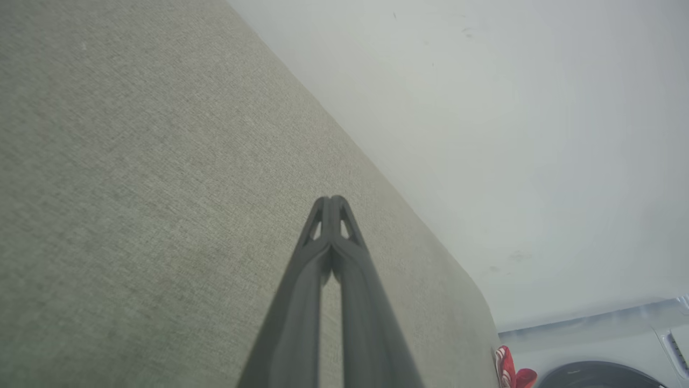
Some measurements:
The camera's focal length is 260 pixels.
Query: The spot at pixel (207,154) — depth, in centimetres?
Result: 20.4 cm
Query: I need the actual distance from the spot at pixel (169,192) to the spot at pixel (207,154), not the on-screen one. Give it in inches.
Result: 1.8 in
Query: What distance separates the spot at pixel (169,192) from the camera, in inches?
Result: 6.6 in
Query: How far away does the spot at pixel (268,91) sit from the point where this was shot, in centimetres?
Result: 31.5 cm
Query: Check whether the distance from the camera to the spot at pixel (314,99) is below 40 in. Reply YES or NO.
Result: YES
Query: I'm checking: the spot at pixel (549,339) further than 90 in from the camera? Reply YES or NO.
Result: NO
